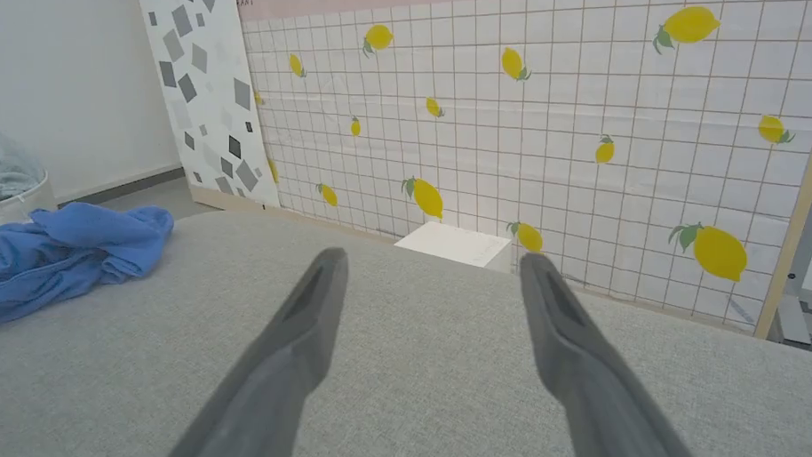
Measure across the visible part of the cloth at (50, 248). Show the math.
Real span ≈ 8.6 cm
Edge pixels: (38, 210), (67, 298)
Span in pixels = √((67 − 38)² + (298 − 210)²) = 93 px
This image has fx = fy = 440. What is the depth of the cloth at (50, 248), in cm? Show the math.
Depth = focal length × real span / span in pixels = 440 × 8.6 / 93 = 40.7 cm
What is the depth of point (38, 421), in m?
0.272
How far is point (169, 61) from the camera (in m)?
1.461
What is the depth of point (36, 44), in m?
1.546
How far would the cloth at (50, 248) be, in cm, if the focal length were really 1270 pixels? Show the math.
Depth = focal length × real span / span in pixels = 1270 × 8.6 / 93 = 117.4 cm
